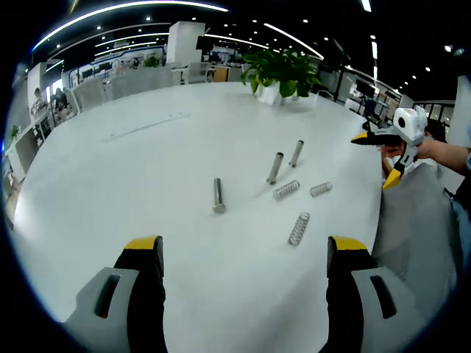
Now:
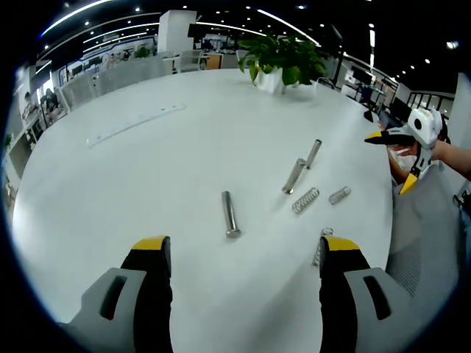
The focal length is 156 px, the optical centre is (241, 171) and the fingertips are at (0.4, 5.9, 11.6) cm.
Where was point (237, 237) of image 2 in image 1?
[222, 213]
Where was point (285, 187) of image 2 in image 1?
[268, 178]
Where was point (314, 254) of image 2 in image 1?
[291, 233]
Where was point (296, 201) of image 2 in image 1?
[277, 190]
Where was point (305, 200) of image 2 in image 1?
[285, 189]
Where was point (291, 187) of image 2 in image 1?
[274, 179]
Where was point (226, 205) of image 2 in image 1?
[217, 188]
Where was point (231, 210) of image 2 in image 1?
[220, 192]
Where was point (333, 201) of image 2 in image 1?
[314, 194]
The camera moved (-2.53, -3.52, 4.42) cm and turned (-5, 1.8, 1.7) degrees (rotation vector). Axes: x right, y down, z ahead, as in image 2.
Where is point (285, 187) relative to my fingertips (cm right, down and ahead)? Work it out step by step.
Match in image 1: (268, 178)
Lens distortion: small
Without the rotation = (268, 178) rotated by (5, -1.8, -1.7) degrees = (263, 164)
Disparity in y = 164 - 187 = -23 px
Pixels from centre = 164 - 171 = -7 px
Depth = (focal length * move down - pixels from centre * move ahead) / disparity = (156 * (-3.52) - (-7) * 4.42) / (-23) = (-549.12 - (-30.94)) / (-23) = -518.18 / (-23) = 22.5 cm
Right of the camera = (x - centre x) * depth / focal length = (285 - 241) * 22.5 / 156 = 6.3 cm
Down from the camera = (y - centre y) * depth / focal length = (187 - 171) * 22.5 / 156 = 2.3 cm
Offset = (right, down, depth) - fingertips = (6.3, 2.3, 22.5) - (0.4, 5.9, 11.6) = (5.9, -3.6, 10.9) cm
Would closing now pinch that exact spot? no
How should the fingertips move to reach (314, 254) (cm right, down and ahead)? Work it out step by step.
Match in image 1: (291, 233)
Lens distortion: too large to triangulate
Depth by eye: about 15.6 cm
Right of the camera: about 8.9 cm
Down from the camera: about 10.1 cm
Offset = (right, down, depth) - fingertips = (8.9, 10.1, 15.6) - (0.4, 5.9, 11.6) = (8.5, 4.2, 4.0) cm
Would closing now pinch that exact spot? no
